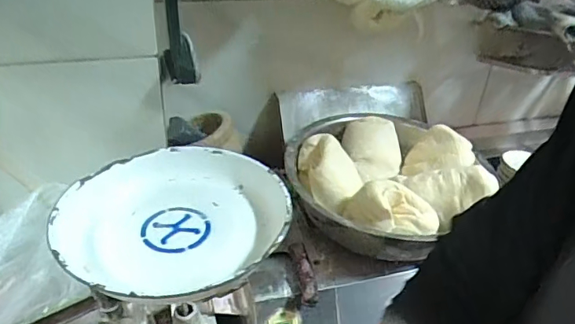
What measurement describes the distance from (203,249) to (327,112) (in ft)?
1.764

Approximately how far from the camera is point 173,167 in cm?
64.6

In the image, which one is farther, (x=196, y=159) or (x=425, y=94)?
(x=425, y=94)

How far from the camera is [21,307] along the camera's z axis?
561mm

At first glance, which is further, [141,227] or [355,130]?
[355,130]

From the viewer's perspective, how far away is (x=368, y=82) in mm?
988

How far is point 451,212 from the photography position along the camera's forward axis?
2.539 feet

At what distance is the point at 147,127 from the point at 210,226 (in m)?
0.223

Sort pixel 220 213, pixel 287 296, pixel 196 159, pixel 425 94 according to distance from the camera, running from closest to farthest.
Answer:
pixel 220 213, pixel 196 159, pixel 287 296, pixel 425 94

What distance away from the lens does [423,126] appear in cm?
101.5

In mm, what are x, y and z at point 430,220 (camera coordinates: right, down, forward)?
(225, 93, 746)

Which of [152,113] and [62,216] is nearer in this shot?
[62,216]

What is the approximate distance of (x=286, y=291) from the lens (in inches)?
28.99

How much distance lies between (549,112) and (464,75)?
0.326 m

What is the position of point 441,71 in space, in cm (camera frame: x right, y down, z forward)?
(32.8, -19.4, 100.8)

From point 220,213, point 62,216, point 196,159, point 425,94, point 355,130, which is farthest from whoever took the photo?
point 425,94

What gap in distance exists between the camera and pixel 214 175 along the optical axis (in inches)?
25.52

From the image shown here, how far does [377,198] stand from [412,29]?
0.330m

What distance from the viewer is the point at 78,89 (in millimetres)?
635

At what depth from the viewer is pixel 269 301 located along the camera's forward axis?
0.739m

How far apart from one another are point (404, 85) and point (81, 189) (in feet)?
2.333

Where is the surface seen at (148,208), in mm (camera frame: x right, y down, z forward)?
(-176, 58, 596)

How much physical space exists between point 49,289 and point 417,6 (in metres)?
0.695
